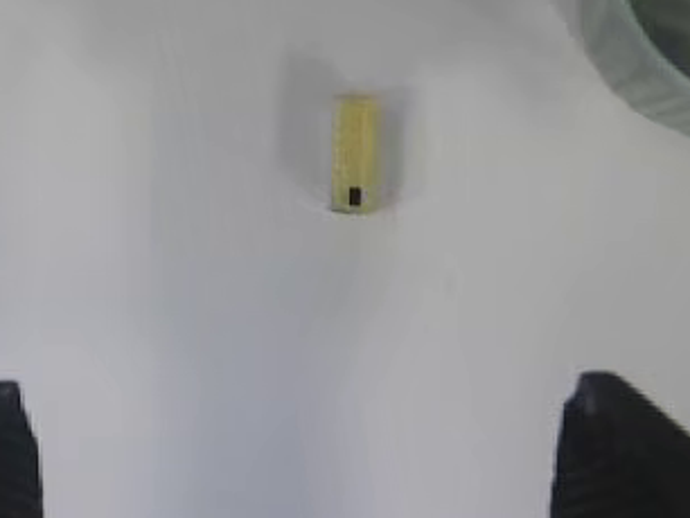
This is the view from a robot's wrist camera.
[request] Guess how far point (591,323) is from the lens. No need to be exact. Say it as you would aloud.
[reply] thirteen inches
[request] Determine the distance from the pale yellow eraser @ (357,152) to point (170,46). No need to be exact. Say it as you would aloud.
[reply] three inches
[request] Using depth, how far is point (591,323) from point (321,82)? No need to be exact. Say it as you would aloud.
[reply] four inches
